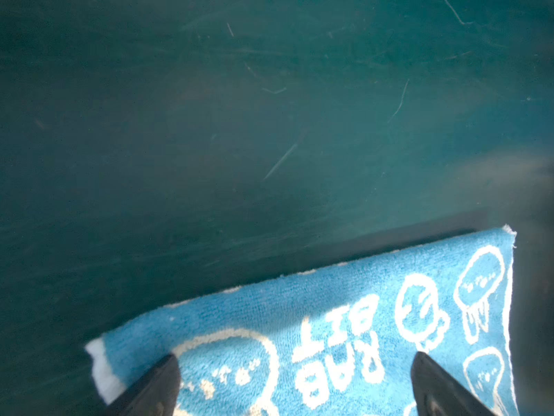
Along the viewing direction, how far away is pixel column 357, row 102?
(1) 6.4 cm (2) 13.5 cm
2
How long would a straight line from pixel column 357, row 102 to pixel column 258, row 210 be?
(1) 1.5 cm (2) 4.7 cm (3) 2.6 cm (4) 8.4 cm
4
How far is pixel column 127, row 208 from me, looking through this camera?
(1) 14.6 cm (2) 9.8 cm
2
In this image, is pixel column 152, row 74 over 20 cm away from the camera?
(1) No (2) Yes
1
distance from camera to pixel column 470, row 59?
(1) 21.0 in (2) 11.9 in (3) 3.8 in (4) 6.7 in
4
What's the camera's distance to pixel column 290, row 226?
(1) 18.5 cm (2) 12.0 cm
2
